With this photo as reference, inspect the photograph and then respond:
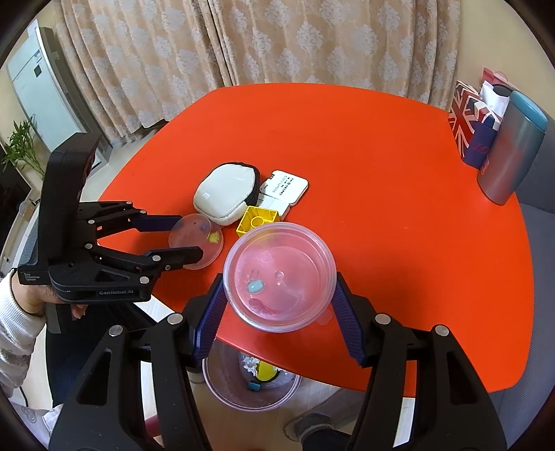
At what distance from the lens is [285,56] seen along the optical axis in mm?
893

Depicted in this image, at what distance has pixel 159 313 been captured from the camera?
2.162 ft

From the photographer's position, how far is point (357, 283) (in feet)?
0.56

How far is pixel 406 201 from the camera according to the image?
0.21 m

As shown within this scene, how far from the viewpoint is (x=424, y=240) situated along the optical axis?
0.590ft

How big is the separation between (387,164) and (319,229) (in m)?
0.14

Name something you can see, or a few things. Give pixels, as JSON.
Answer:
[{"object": "clear round tub", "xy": [279, 274]}, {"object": "clear bin", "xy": [252, 385]}]

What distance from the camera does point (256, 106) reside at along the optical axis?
390mm

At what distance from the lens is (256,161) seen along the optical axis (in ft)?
0.93

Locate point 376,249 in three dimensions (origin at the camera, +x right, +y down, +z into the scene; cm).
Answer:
(9.4, 2.3, 18.6)

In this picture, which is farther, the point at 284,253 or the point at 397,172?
the point at 397,172

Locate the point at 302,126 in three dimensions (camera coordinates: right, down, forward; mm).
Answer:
(41, -158, 317)

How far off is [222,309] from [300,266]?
0.157 ft

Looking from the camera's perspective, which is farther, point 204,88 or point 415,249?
point 204,88

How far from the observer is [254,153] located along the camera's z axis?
0.965 feet

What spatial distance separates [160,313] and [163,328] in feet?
2.52

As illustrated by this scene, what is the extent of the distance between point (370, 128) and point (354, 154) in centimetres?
7.9

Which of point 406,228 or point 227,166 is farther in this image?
point 227,166
